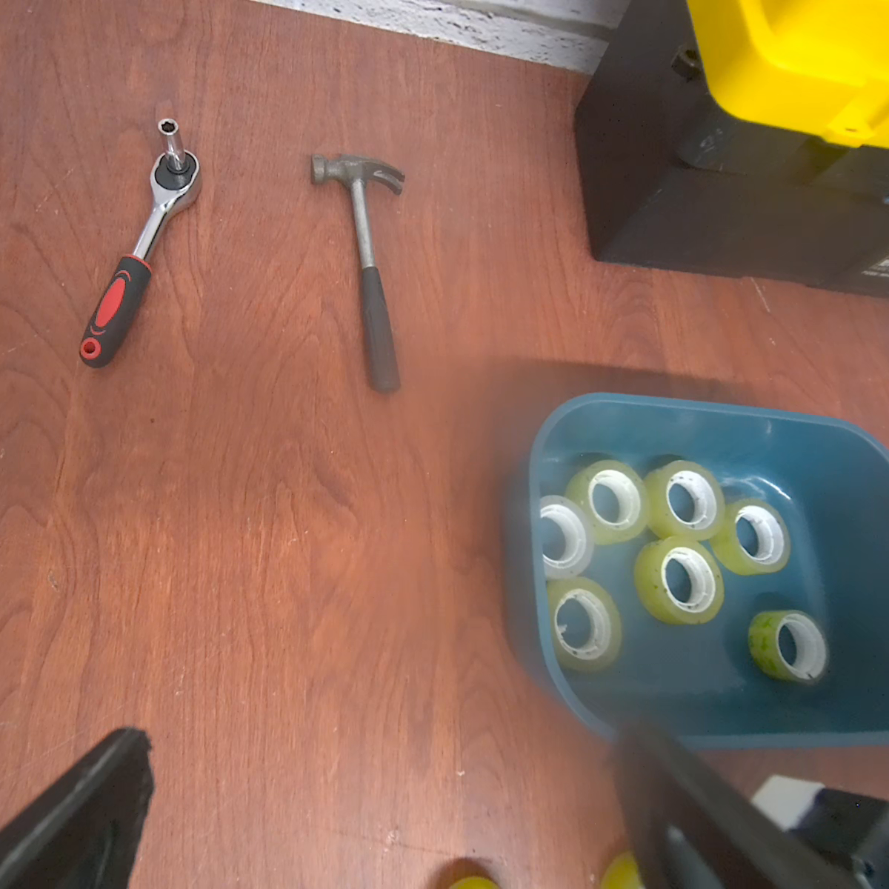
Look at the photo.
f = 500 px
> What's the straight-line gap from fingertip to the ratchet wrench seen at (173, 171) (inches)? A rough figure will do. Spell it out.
Fourteen inches
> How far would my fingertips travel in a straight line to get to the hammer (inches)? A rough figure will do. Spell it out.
Fourteen inches
